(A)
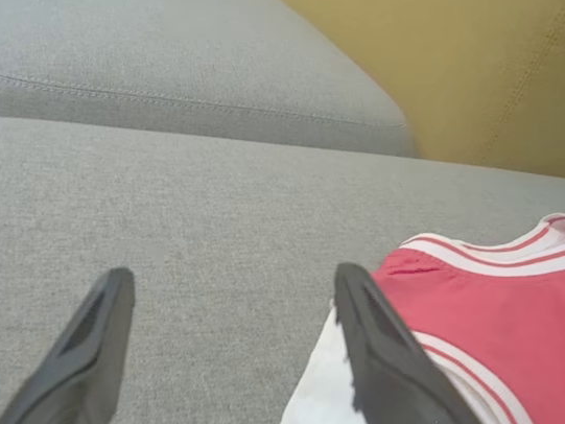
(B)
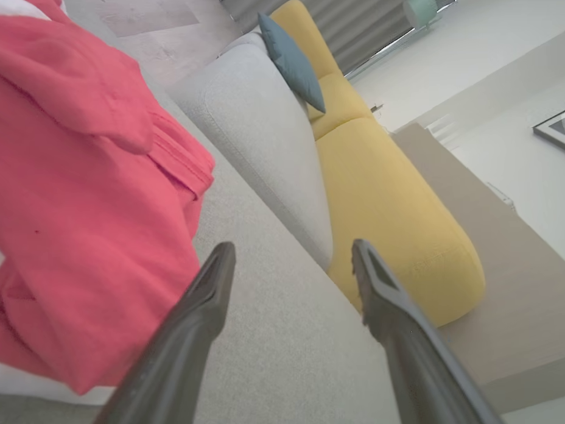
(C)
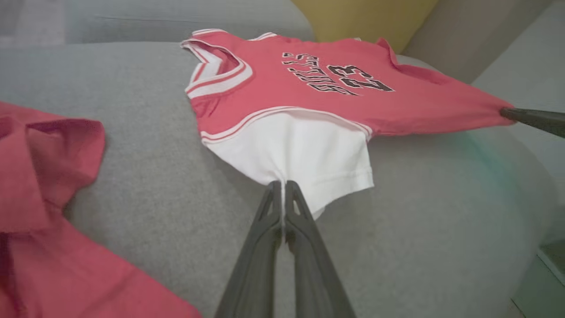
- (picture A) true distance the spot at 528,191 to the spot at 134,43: 0.422 m
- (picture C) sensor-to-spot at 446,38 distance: 0.634 m
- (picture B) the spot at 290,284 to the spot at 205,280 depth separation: 0.303 m
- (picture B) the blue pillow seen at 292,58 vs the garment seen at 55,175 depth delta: 1.514 m
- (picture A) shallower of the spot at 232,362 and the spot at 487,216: the spot at 232,362
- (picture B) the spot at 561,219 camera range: 1.122 m
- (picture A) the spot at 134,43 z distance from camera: 0.558 m
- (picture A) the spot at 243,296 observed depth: 0.229 m
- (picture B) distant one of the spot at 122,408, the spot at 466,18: the spot at 466,18
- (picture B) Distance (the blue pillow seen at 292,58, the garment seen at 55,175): 1.724 m
